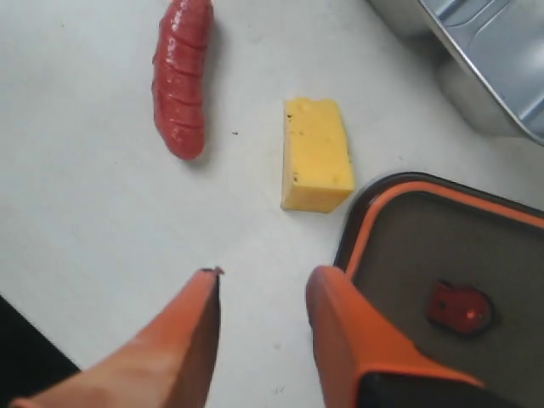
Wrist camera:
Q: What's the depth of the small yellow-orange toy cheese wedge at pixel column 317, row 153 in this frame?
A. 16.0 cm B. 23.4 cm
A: B
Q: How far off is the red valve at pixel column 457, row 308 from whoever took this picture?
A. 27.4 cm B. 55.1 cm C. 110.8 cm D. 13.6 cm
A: A
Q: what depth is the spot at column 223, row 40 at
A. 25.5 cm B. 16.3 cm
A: A
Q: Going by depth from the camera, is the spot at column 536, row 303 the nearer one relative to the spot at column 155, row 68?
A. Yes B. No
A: B
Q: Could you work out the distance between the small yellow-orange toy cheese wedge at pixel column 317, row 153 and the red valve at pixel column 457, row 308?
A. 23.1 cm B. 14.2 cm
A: B
